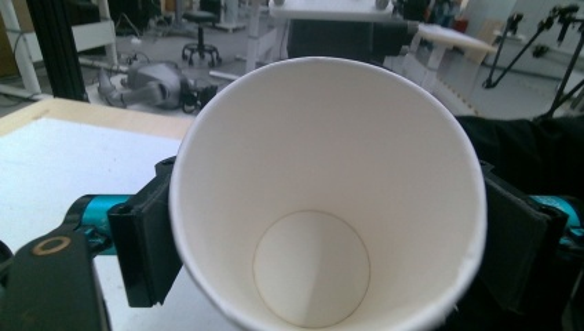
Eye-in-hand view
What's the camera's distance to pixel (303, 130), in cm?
roughly 10.8 cm

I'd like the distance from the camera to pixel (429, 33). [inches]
roughly 95.1 in

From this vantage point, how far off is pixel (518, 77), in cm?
roughly 409.8 cm

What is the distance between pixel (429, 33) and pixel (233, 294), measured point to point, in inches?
roughly 111.3 in

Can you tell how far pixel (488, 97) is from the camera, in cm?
roughly 305.9 cm

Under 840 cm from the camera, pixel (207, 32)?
yes

